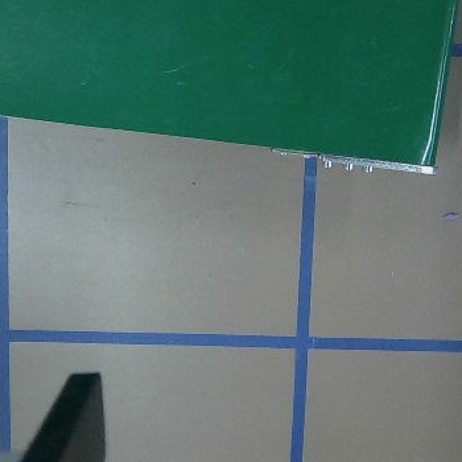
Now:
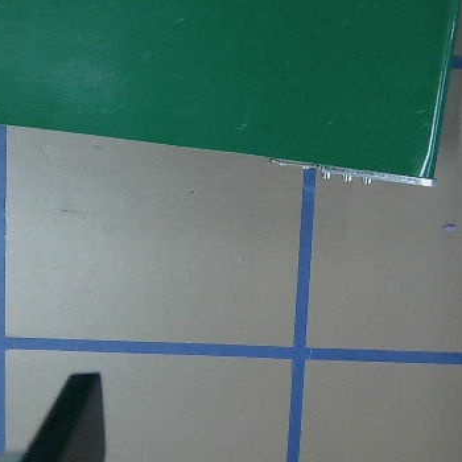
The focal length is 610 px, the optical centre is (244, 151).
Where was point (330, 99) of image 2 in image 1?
[330, 88]
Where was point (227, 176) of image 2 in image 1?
[228, 166]
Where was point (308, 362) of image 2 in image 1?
[311, 351]
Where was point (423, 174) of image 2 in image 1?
[424, 162]
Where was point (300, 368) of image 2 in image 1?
[303, 358]
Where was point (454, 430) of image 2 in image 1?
[458, 418]
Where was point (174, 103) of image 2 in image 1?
[175, 94]
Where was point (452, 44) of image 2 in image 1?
[452, 31]
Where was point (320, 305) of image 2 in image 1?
[322, 295]
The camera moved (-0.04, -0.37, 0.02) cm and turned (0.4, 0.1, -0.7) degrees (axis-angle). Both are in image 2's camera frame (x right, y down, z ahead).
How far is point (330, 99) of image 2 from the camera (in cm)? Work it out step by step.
Match in image 1: (330, 88)
Lens distortion: small
Without the rotation = (330, 88) rotated by (-0.4, -0.1, 0.7) degrees = (330, 93)
Parallax in y = 93 - 99 = -6 px, too small to triangulate
Estimated depth ≈ 40.7 cm
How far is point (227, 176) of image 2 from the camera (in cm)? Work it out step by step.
Match in image 1: (228, 166)
Lens distortion: small
Without the rotation = (228, 166) rotated by (-0.4, -0.1, 0.7) degrees = (227, 170)
Parallax in y = 170 - 176 = -6 px, too small to triangulate
Estimated depth ≈ 48.2 cm
